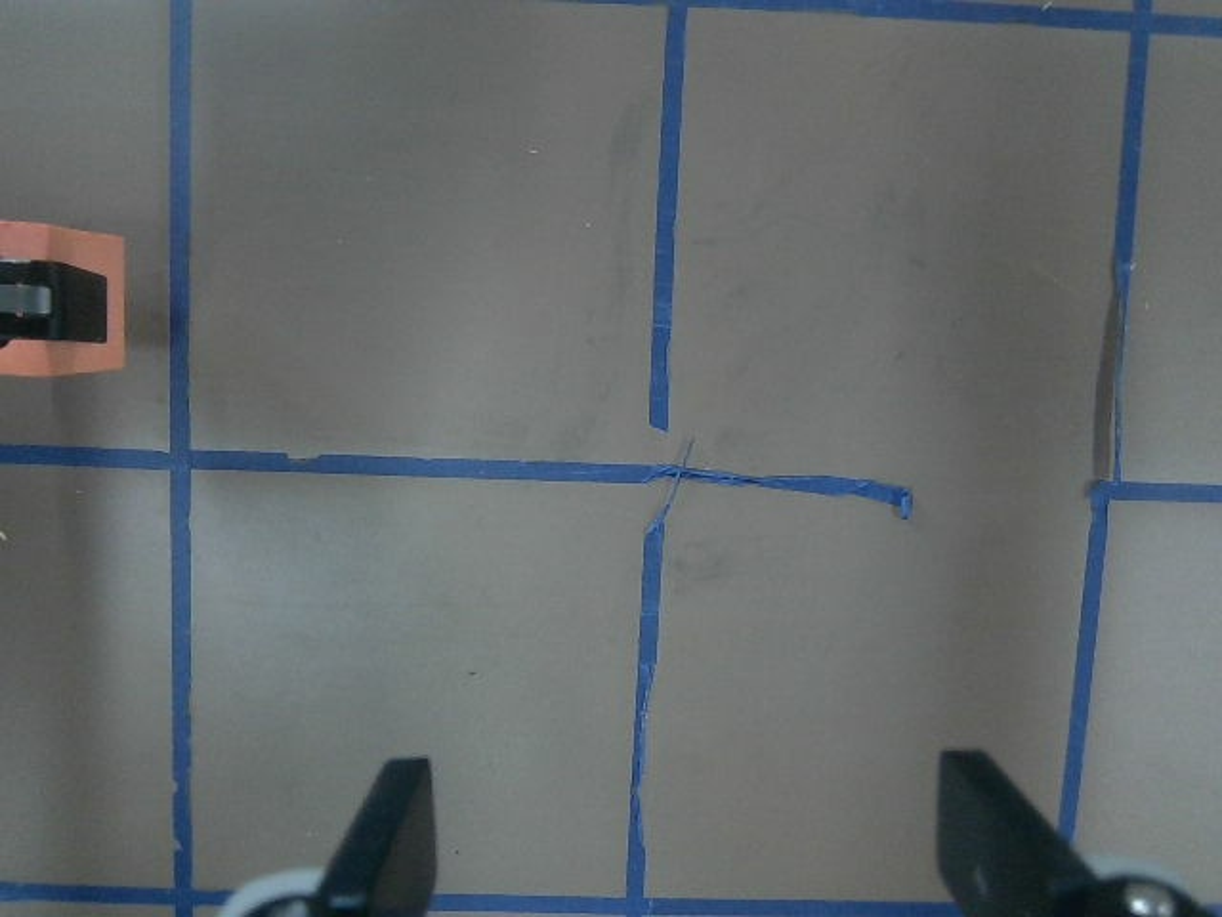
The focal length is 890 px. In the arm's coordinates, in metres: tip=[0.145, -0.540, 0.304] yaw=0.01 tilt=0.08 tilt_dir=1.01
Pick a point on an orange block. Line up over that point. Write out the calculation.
Orange block: pixel (96, 253)
Spot straight below the gripper: (619, 550)
Offset right in the picture: about -0.229 m
Offset up in the picture: about 0.147 m
Picture right, in the arm's axes = (cos(yaw), sin(yaw)) = (cos(0.01), sin(0.01)) = (1.000, 0.010)
Picture up, in the arm's axes = (-sin(yaw), cos(yaw)) = (-0.010, 1.000)
Move = offset right * picture right + offset up * picture up = -0.229 * (1.000, 0.010) + 0.147 * (-0.010, 1.000) = (-0.230, 0.145) m
New position = tip + move = (0.145, -0.540) + (-0.230, 0.145) = (-0.085, -0.395) m
Distance to move = sqrt((-0.230)^2 + 0.145^2) = 0.272 m
Lined up before moving (within 0.02 m)? 0.272 >= 0.02, so no
